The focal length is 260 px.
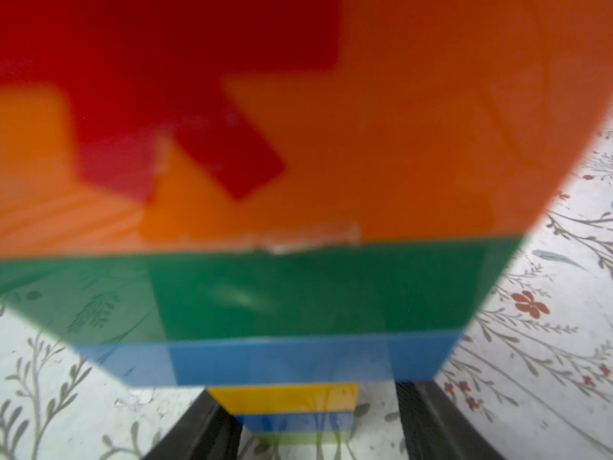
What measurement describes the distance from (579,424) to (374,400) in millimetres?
73

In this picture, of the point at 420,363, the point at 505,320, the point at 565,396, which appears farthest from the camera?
the point at 505,320

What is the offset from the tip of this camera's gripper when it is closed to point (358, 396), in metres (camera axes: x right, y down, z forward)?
(0.014, 0.012, 0.006)

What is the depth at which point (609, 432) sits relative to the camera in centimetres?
8.5

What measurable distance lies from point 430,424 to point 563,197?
0.613 ft

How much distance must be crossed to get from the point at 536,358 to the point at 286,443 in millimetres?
106

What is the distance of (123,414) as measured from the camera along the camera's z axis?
0.350 ft

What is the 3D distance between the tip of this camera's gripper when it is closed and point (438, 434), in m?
0.04

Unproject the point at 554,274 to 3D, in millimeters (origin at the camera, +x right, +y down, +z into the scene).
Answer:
(132, 22, 129)

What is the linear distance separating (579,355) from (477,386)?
48mm

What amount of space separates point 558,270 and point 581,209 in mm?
63

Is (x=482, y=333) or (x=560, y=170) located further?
(x=482, y=333)

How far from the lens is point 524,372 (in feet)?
0.33

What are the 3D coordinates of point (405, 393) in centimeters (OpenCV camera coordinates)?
(3.7, 5.5, 9.3)

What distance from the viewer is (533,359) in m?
0.10

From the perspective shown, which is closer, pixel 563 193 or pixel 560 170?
pixel 560 170

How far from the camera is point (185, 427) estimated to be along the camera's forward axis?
2.63 inches

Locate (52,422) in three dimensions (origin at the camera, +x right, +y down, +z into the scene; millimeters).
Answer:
(-98, 70, 108)

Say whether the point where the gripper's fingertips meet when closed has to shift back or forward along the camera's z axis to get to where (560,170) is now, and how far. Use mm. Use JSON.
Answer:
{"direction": "back", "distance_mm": 60}

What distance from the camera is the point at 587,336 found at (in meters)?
0.11

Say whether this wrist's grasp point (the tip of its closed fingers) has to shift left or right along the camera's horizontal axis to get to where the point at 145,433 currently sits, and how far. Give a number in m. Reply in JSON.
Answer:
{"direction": "left", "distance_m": 0.067}

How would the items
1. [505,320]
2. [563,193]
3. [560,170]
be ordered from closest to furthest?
[560,170], [505,320], [563,193]

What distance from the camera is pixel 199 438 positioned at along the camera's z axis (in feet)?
0.23

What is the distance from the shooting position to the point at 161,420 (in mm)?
104

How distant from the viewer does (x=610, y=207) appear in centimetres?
15.8

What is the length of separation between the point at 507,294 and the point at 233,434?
13.6 cm

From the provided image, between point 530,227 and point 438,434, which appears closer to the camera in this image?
point 530,227
